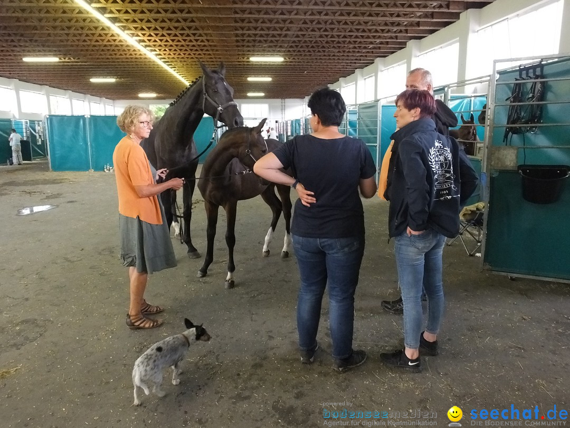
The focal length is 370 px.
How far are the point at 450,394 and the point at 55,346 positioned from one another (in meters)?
2.70

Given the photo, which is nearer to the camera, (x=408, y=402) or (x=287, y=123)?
(x=408, y=402)

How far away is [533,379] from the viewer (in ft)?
7.38

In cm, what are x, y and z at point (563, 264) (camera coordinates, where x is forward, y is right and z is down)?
(357, 271, 49)

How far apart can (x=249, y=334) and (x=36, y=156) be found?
23093 millimetres

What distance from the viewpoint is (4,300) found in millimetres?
3443

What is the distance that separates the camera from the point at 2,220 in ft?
21.3

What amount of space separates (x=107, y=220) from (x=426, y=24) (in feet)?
34.0

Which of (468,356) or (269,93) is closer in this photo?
(468,356)

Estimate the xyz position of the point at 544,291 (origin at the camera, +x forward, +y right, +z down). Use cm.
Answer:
(345, 244, 73)

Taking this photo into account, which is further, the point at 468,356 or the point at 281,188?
the point at 281,188

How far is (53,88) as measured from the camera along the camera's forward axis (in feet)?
79.9

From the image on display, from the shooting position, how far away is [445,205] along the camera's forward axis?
6.68 ft

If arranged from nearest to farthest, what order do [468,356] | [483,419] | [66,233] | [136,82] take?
[483,419] < [468,356] < [66,233] < [136,82]

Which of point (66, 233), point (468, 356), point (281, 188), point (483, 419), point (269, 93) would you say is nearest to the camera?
point (483, 419)

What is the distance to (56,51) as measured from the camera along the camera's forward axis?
13727 mm

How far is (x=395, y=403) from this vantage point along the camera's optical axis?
2.06m

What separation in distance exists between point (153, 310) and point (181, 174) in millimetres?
1750

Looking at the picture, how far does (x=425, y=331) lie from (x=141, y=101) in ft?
109

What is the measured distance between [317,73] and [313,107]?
1841cm

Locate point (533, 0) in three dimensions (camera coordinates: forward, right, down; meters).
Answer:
(7.51, 5.09, -4.36)

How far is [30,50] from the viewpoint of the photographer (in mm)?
13547

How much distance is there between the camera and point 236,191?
12.3 feet
